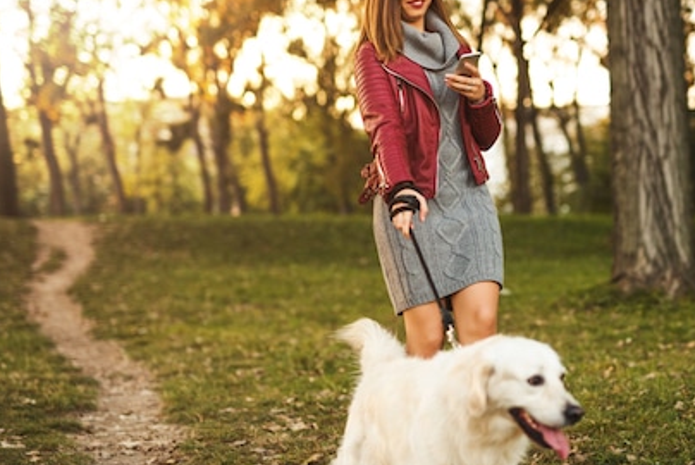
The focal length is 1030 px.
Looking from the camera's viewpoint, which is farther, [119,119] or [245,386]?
[119,119]

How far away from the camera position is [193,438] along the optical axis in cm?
788

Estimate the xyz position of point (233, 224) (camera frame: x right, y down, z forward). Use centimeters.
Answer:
(-283, -20, 2584)

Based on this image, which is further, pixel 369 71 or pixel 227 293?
pixel 227 293

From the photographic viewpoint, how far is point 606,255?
73.3 ft

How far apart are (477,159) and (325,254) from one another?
18.0 m

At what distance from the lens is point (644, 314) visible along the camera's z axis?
41.0 feet

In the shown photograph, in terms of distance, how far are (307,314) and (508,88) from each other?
28.7m

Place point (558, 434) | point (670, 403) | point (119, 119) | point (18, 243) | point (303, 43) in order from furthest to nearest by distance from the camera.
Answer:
point (119, 119)
point (303, 43)
point (18, 243)
point (670, 403)
point (558, 434)

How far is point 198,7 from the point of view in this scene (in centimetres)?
3701

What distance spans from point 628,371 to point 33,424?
202 inches

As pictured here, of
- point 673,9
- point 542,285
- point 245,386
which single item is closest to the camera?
point 245,386

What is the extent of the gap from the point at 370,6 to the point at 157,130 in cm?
6003

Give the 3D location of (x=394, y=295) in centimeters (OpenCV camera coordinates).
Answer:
(23, 31, 504)

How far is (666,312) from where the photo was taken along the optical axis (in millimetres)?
12386

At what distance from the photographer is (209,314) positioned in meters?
15.8

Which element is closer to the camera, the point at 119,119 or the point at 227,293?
the point at 227,293

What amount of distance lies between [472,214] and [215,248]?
18.7 metres

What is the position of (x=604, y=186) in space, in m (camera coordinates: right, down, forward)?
(10.10, -1.78, 39.96)

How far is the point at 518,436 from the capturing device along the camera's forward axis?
13.2 ft

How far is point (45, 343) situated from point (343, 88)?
91.2 ft

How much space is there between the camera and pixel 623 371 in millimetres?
9390

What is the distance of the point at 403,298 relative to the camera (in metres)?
4.97
